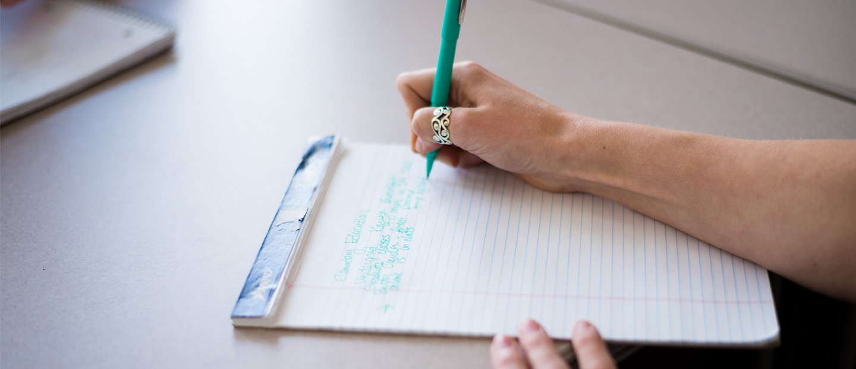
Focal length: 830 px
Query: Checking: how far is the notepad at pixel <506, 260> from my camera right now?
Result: 46.7 cm.
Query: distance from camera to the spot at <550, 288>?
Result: 45.0 cm.
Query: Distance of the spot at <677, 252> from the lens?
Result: 46.8 cm.
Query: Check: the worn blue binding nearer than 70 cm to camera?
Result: Yep.
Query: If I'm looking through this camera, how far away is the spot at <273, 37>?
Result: 69.4 cm.
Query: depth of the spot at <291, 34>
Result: 69.8 cm.
